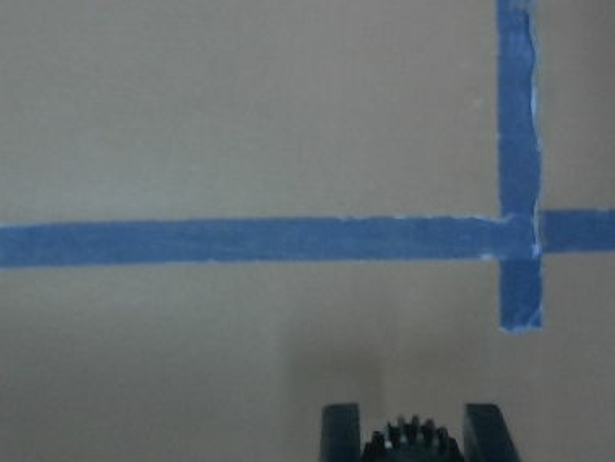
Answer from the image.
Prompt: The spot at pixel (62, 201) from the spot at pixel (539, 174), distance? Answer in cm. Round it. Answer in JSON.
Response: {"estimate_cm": 11}

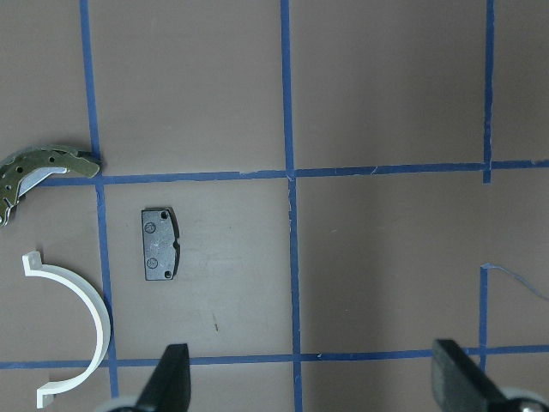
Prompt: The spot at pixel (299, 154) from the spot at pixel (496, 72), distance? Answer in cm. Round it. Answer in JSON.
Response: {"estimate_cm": 26}

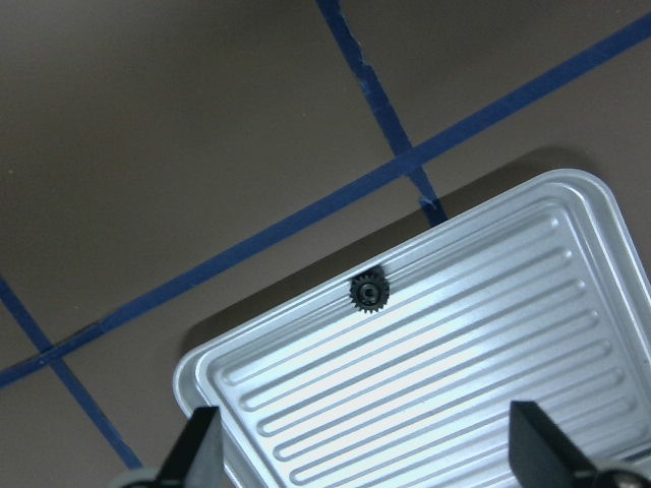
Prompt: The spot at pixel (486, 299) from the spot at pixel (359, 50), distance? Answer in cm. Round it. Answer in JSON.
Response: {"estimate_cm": 15}

